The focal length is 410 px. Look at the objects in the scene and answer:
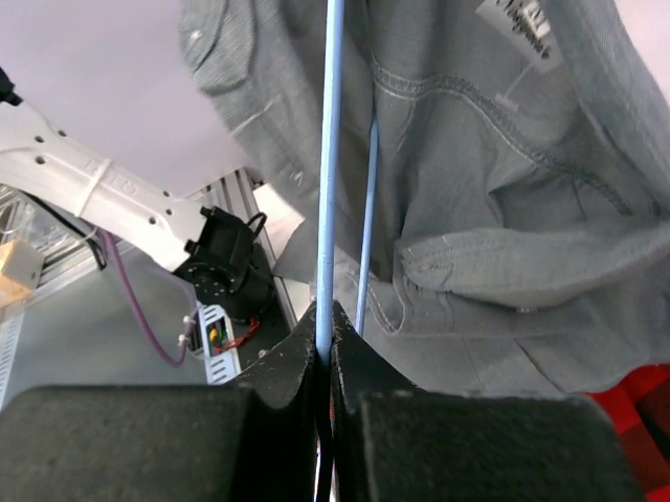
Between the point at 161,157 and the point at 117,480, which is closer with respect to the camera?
the point at 117,480

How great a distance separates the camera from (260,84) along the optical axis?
6.22 inches

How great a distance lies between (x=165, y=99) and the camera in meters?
0.63

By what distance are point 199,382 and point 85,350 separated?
0.778 feet

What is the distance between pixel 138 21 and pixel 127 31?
0.02 m

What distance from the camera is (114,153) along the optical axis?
66.0 centimetres

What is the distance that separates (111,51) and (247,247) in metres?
0.36

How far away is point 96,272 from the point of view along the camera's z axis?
723mm

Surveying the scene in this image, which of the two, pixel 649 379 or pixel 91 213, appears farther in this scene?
pixel 91 213

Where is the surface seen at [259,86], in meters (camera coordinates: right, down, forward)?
(-0.029, -0.065, 0.159)

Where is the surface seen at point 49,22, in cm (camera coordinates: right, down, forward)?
(-36.3, -29.6, 51.7)

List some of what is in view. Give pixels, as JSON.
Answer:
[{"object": "shirt", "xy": [503, 167]}]

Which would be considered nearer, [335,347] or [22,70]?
[335,347]

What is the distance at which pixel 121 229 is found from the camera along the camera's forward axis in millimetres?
393

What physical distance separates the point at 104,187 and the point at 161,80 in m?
0.32

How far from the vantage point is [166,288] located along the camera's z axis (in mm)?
633

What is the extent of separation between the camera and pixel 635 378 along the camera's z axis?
0.33 m

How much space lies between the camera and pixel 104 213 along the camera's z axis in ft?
1.24
